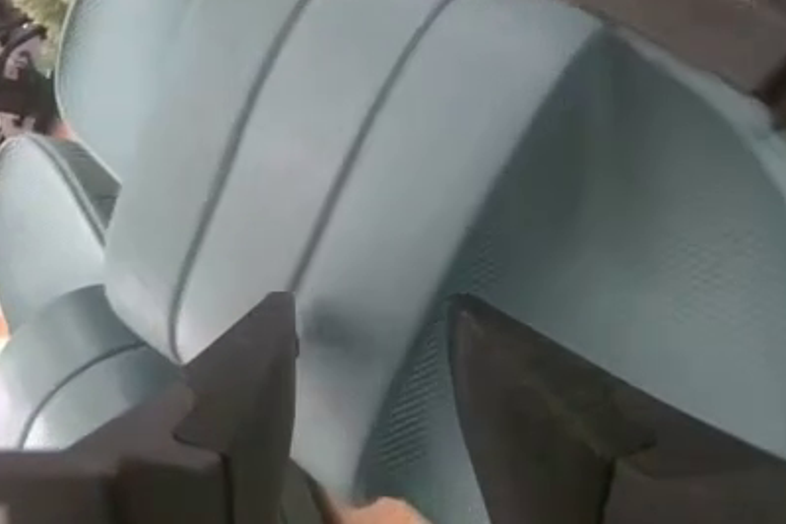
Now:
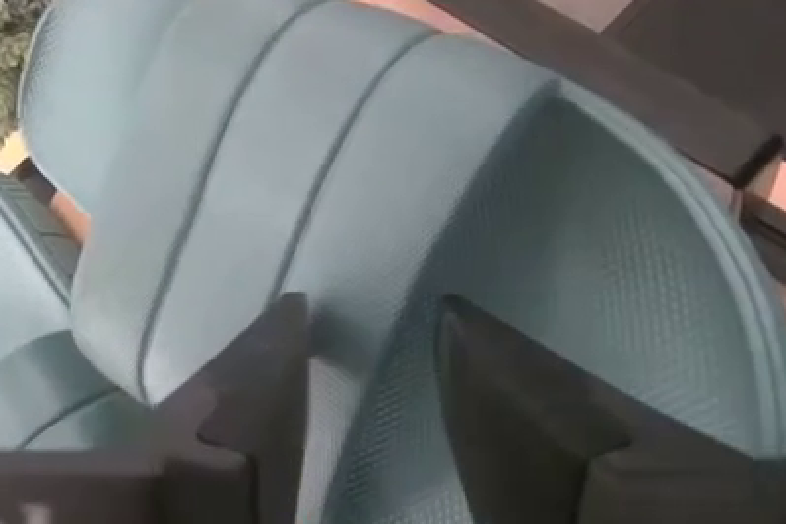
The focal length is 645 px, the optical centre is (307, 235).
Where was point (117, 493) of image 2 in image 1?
on the gripper
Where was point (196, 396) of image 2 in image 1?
on the gripper
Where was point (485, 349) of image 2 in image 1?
on the gripper
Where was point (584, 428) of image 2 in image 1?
on the gripper
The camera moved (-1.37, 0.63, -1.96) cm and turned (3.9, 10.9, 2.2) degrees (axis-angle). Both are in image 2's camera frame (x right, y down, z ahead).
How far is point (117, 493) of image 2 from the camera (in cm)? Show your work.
In image 1: it moves with the camera, so can't triangulate
Depth ≈ 3.5 cm
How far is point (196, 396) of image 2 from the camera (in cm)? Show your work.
In image 1: it moves with the camera, so can't triangulate
Depth ≈ 7.0 cm
